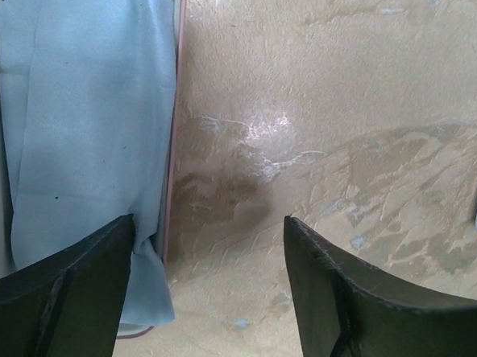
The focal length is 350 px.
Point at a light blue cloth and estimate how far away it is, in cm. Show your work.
Position in the image: (99, 63)
Edge pixels: (6, 148), (167, 148)
Size in pixels = 167 - 6 = 161 px
Actual size ≈ 6.0 cm
Depth = focal length * actual size / size in pixels = 350 * 6.0 / 161 = 13.0 cm
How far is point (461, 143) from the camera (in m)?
0.17
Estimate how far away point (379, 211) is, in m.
0.18
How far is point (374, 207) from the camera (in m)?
0.18
